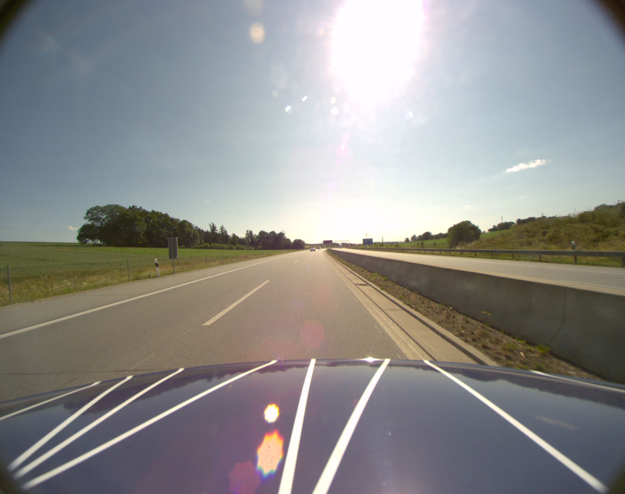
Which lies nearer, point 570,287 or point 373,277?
point 570,287

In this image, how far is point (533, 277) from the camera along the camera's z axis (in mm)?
9088

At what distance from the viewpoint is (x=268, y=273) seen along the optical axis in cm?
1428

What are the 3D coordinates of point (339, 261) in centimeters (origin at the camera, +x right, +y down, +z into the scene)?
(272, 121, 2293)

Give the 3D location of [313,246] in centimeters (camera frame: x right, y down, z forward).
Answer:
(-15, -99, 7889)

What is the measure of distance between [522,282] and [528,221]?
22.5 meters

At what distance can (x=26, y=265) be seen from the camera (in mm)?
28915

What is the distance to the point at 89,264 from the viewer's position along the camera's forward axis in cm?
3273

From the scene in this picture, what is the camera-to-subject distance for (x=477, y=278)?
357 inches

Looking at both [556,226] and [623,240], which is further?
[556,226]

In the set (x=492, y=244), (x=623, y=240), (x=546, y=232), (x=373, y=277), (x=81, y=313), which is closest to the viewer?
(x=81, y=313)

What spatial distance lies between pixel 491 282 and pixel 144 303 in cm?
1227

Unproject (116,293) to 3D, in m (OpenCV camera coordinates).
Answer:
(-7.93, 1.78, 8.83)

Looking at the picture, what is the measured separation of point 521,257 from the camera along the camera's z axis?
639 inches

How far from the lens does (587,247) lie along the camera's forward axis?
1604 cm

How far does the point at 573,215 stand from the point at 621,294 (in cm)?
2071

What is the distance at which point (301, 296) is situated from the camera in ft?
24.6

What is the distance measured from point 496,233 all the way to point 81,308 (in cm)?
3659

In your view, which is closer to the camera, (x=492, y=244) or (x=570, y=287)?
(x=570, y=287)

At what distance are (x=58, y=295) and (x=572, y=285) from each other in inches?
762

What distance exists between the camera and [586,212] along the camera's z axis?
60.7 feet

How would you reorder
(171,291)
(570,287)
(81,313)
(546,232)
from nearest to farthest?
(81,313)
(570,287)
(171,291)
(546,232)

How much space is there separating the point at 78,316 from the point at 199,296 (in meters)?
2.99
